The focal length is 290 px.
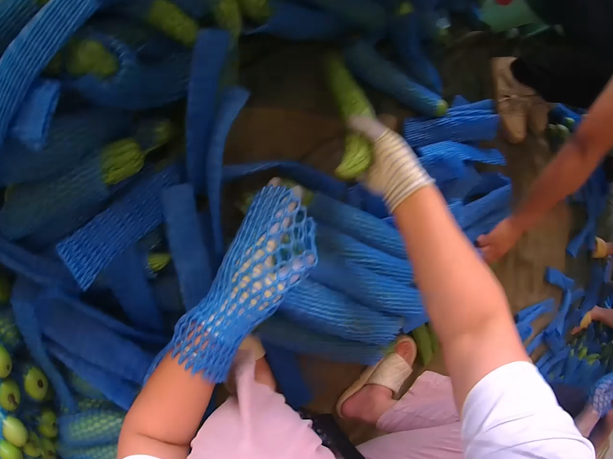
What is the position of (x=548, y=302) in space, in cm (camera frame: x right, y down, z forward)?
(83.1, 26.9, 72.6)

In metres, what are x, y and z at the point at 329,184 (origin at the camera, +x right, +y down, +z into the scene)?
(0.040, -0.078, 0.500)

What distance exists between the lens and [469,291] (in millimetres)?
267

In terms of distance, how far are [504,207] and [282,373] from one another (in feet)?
1.998

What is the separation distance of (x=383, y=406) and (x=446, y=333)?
31.6cm

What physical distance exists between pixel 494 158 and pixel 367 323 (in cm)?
47.2

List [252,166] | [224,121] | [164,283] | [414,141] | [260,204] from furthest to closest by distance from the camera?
[414,141] → [252,166] → [164,283] → [224,121] → [260,204]

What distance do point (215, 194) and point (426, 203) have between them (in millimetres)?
266

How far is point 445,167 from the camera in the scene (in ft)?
1.623

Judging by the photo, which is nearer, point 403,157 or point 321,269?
point 403,157

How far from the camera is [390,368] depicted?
54.8 centimetres

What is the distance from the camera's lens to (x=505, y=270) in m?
0.667

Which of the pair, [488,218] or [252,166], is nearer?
[252,166]

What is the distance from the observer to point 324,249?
1.447ft

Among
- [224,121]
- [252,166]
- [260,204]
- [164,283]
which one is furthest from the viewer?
[252,166]

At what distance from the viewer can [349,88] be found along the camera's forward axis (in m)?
0.413

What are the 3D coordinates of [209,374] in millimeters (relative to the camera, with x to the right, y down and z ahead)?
(-100, 149, 261)

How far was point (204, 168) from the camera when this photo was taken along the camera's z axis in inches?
15.15

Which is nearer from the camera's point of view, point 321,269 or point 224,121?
point 224,121

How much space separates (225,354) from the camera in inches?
10.71

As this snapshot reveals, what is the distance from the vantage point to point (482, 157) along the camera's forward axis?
54.0 cm

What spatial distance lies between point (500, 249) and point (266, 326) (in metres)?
0.526

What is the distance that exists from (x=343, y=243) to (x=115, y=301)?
1.183 feet
